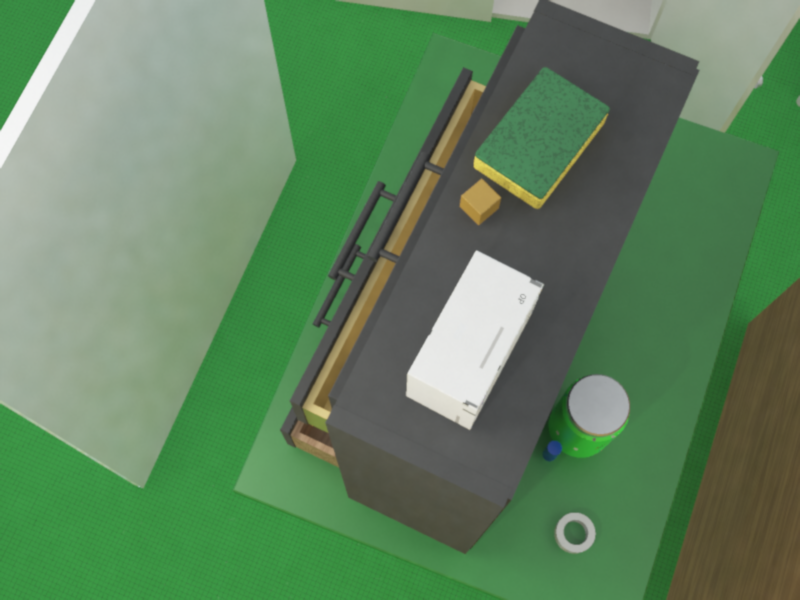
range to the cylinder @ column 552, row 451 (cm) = 133
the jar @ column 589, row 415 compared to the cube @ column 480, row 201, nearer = cube
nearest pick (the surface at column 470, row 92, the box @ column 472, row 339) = box @ column 472, row 339
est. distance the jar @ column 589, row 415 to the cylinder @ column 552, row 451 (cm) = 10
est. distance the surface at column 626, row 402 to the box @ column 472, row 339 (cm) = 48
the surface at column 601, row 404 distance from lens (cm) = 125
